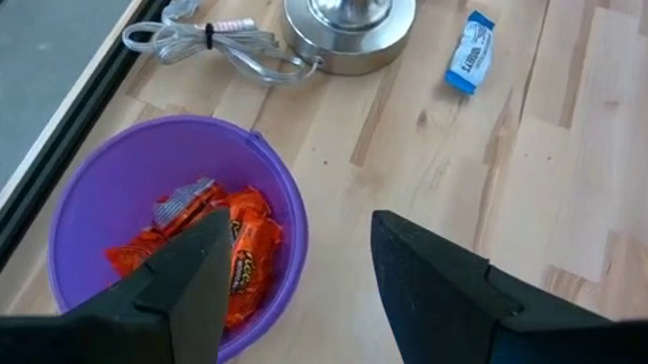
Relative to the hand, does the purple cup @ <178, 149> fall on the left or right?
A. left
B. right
A. left
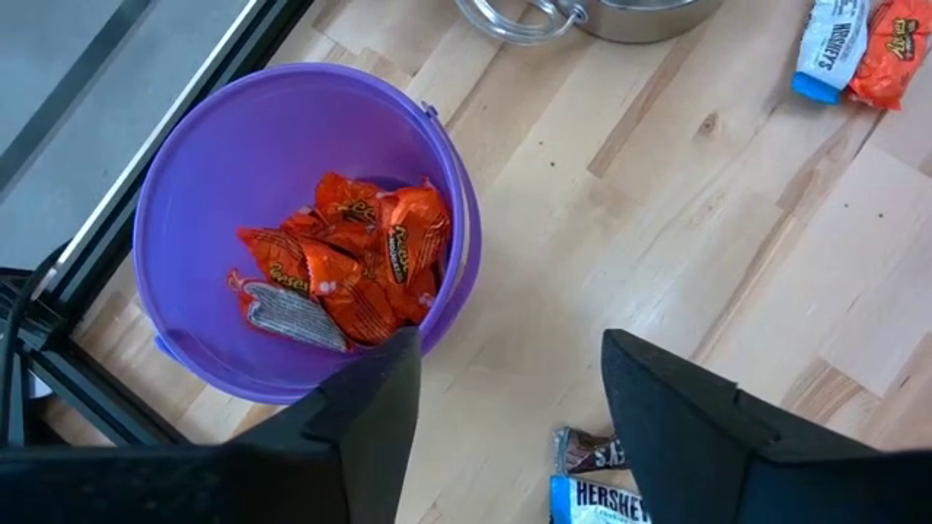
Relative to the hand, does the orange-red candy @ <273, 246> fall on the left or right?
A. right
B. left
B. left
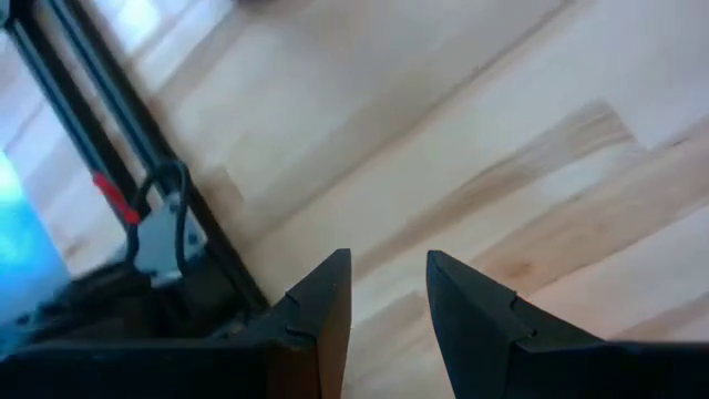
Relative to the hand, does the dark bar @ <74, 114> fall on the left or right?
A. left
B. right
A. left
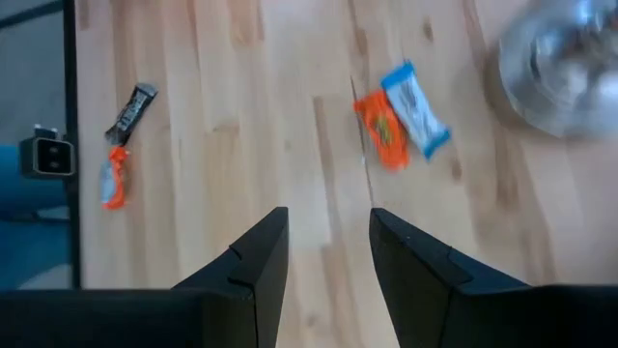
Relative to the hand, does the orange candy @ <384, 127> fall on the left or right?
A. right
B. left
A. right
